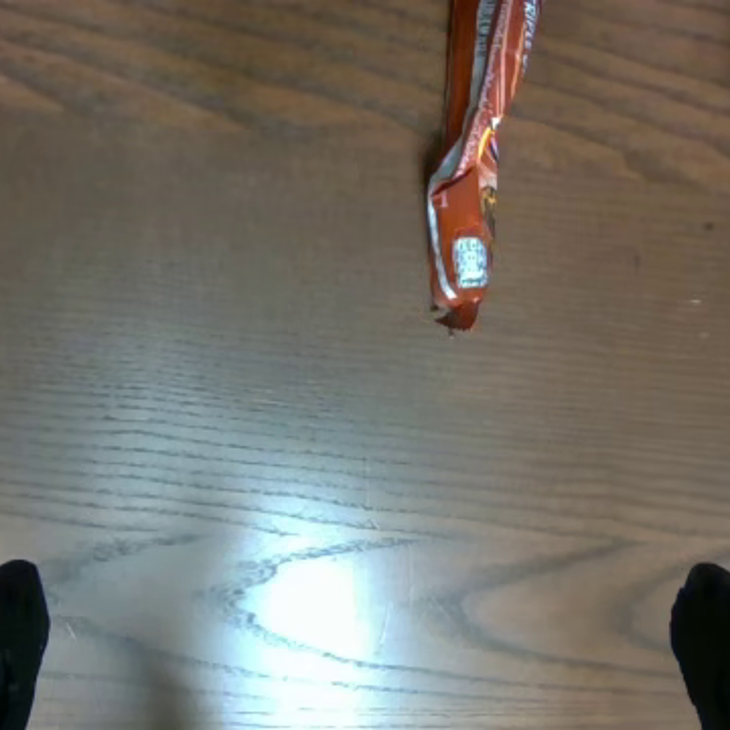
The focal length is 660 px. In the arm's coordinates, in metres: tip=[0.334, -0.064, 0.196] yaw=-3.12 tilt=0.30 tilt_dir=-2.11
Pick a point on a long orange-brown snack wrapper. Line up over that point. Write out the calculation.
Long orange-brown snack wrapper: at (503, 49)
Going straight down, the gripper lands at: (282, 349)
Error right in the image ≈ 0.081 m
Error up in the image ≈ 0.118 m
Image right, in the arm's axes = (cos(yaw), sin(yaw)) = (cos(-3.12), sin(-3.12)) = (-1.000, -0.022)
Image up, in the arm's axes = (-sin(yaw), cos(yaw)) = (0.022, -1.000)
Move = error right × image right + error up × image up = 0.081 × (-1.000, -0.022) + 0.118 × (0.022, -1.000) = (-0.078, -0.120) m
New position = tip + move = (0.334, -0.064) + (-0.078, -0.120) = (0.256, -0.184) m
Distance to move = √((-0.078)² + (-0.120)²) = 0.143 m
Lined up to begin with (within 0.02 m)? 0.143 ≥ 0.02, so no
